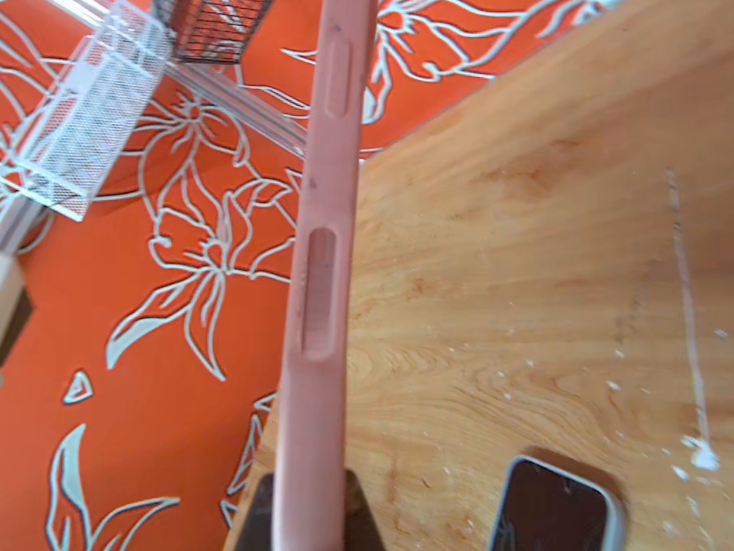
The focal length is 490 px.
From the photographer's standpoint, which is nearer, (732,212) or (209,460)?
(732,212)

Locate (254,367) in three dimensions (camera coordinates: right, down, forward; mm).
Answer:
(-185, 134, 785)

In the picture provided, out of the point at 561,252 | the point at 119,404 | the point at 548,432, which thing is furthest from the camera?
the point at 119,404

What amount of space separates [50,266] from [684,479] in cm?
71.2

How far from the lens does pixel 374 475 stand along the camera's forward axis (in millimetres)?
478

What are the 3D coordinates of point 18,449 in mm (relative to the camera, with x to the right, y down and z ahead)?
(-451, 208, 607)

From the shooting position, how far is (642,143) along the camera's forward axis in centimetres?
37.5

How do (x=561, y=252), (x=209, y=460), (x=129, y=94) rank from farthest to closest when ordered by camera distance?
(x=209, y=460) → (x=129, y=94) → (x=561, y=252)

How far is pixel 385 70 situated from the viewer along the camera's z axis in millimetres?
663

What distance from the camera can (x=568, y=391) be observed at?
0.349 meters

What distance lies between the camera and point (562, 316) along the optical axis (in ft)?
1.227

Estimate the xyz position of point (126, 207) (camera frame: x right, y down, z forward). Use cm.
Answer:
(-37.1, -9.8, 70.4)

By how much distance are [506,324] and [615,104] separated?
189mm

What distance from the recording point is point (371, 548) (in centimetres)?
7.7

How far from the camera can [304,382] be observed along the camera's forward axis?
77 mm

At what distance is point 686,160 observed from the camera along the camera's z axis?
0.342 meters

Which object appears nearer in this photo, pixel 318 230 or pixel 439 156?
pixel 318 230

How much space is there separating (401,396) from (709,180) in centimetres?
29.3

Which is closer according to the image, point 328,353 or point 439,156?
point 328,353

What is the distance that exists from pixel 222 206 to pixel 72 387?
1.086 feet

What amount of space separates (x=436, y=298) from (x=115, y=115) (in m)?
0.461

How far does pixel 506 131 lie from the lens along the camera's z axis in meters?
0.519

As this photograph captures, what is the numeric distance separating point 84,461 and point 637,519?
64.2cm
